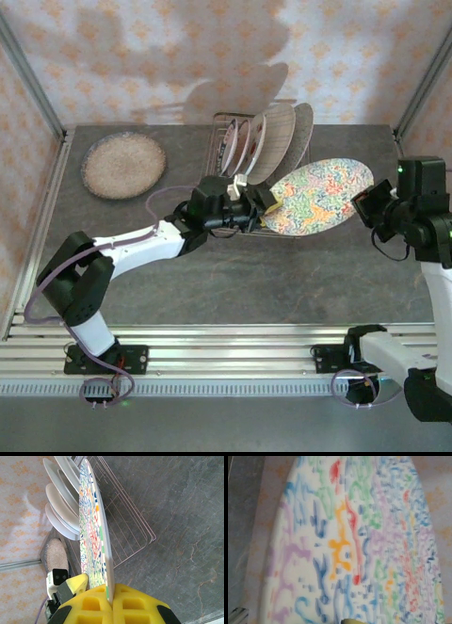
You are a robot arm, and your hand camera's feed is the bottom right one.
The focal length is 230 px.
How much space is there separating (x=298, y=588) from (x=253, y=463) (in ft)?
1.51

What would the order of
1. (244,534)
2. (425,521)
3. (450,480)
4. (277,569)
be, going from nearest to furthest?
(277,569) < (425,521) < (244,534) < (450,480)

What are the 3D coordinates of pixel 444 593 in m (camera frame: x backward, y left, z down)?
(-0.598, -0.253, 0.132)

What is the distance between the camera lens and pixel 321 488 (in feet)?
0.30

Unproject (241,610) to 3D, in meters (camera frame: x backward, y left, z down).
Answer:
(-0.603, 0.271, 0.195)

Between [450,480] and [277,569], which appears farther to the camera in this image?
[450,480]

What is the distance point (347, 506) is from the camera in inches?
4.52

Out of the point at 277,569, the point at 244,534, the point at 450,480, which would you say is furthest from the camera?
the point at 450,480

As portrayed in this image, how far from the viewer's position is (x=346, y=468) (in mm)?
115

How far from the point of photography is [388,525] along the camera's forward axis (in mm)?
163

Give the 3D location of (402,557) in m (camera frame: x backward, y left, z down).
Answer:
(-0.182, -0.047, 0.014)

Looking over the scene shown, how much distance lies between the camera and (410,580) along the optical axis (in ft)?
0.63

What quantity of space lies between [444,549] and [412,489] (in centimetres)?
42.9

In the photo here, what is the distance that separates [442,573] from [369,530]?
0.52 metres

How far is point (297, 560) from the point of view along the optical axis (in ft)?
0.24

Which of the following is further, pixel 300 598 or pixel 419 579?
pixel 419 579

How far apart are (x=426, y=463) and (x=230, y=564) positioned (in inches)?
19.64

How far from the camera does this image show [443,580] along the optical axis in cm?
59.5

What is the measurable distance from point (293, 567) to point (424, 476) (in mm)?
569

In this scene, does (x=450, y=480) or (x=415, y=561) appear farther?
(x=450, y=480)

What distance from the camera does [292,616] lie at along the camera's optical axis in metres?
0.07

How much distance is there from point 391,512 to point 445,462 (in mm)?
476

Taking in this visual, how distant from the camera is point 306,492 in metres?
0.08
